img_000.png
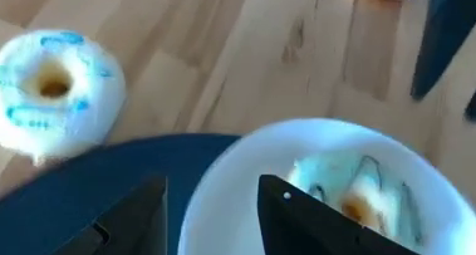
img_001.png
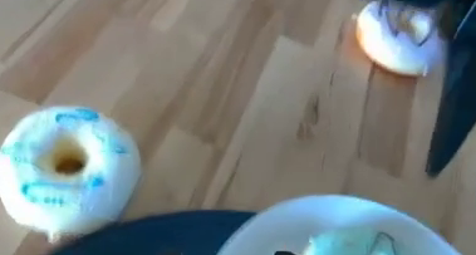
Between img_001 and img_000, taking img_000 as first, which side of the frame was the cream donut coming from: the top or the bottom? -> The top
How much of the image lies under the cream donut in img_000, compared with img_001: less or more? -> More
